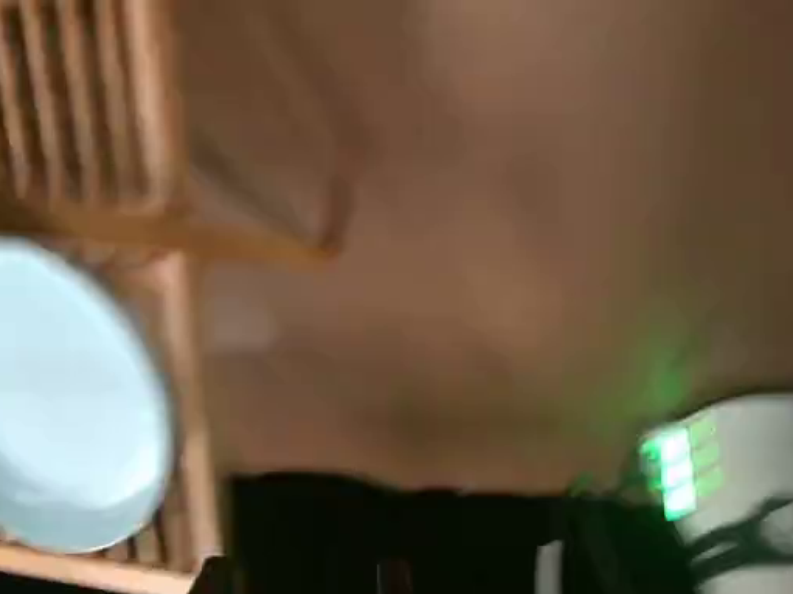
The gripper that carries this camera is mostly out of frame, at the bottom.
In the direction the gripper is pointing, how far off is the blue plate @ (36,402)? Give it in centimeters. 20.4cm
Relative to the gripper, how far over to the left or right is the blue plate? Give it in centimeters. 17.4cm left
